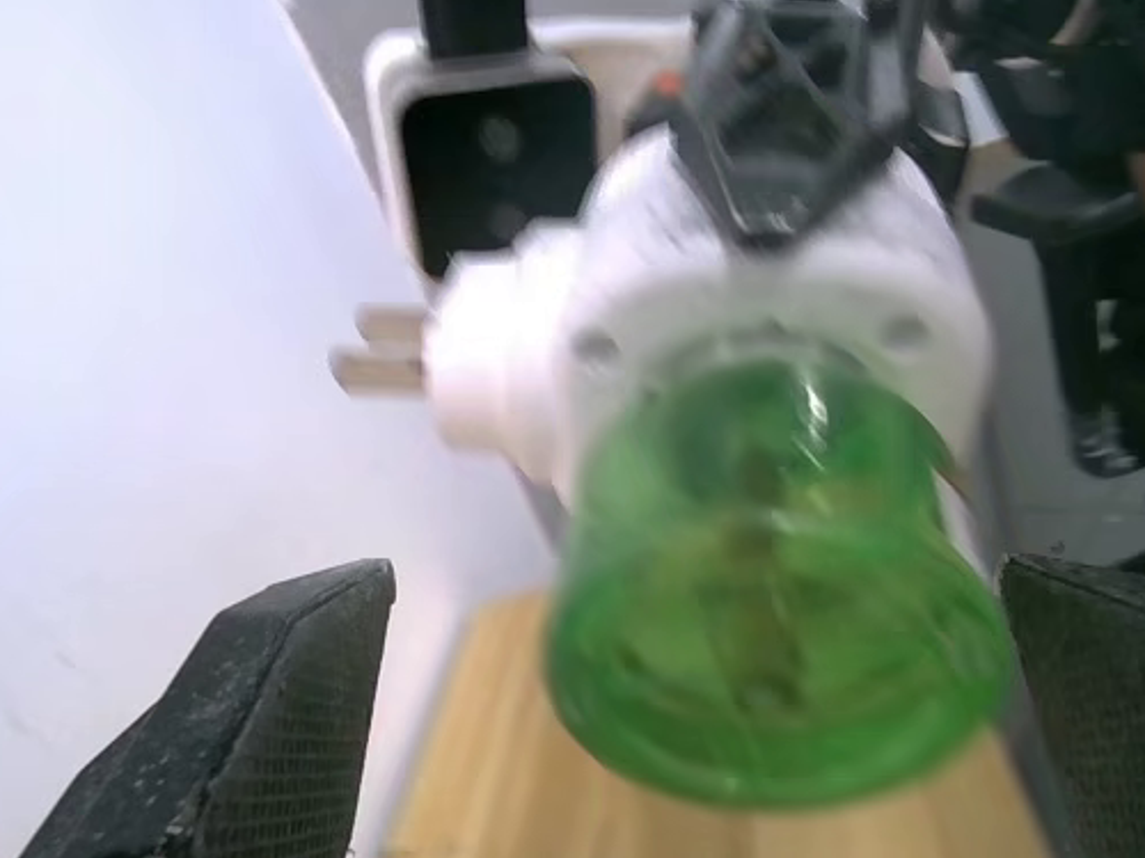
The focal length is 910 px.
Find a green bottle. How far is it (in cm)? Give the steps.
Location: (775, 637)
Endpoints: (679, 364), (826, 805)
Size in the image = √((826 − 679)² + (805 − 364)²) = 465 px
Real size ≈ 5.1 cm
Depth = focal length × real size / size in the image = 910 × 5.1 / 465 = 10.0 cm
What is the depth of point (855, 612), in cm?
9.1
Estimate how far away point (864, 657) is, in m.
0.093
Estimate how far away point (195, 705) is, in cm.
6.8
